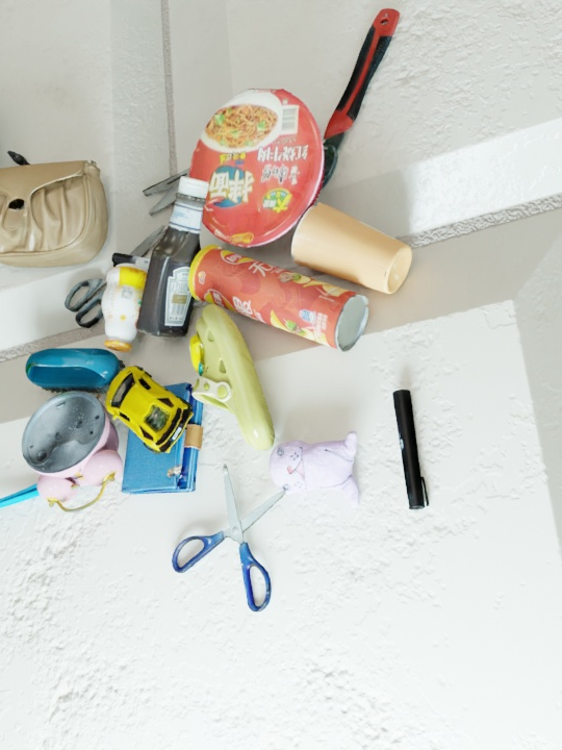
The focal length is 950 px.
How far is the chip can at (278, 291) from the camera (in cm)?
112.8
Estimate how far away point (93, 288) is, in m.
1.276
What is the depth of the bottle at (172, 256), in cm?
117.5
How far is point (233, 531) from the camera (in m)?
1.081
